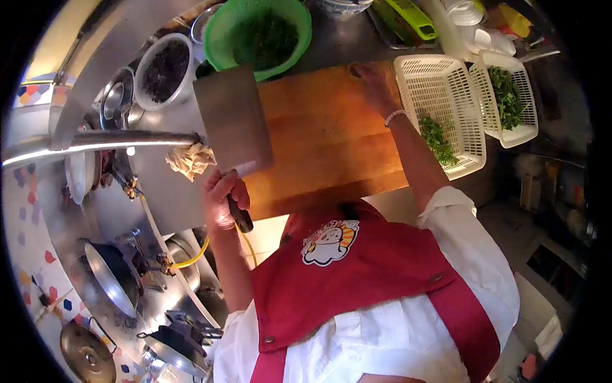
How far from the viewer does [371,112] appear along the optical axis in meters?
0.44

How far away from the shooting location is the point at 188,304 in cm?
77.3

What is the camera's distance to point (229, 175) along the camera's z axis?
31.1 cm

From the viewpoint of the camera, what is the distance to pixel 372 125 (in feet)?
1.48

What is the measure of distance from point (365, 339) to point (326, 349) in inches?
1.61

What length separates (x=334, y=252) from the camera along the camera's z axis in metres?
0.25

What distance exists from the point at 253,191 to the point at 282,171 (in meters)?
0.09

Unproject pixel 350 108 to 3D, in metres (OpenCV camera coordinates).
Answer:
(0.124, -0.201, 0.453)

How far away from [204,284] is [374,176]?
1063mm

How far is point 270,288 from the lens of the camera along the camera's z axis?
0.24 m

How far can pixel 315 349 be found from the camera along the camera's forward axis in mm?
135

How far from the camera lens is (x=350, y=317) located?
0.464 ft

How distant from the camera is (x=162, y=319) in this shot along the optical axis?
34.02 inches

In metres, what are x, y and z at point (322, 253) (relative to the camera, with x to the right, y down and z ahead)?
(0.029, 0.088, 0.257)

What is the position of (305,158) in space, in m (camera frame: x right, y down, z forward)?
(0.012, -0.074, 0.481)

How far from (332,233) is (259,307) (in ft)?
0.49
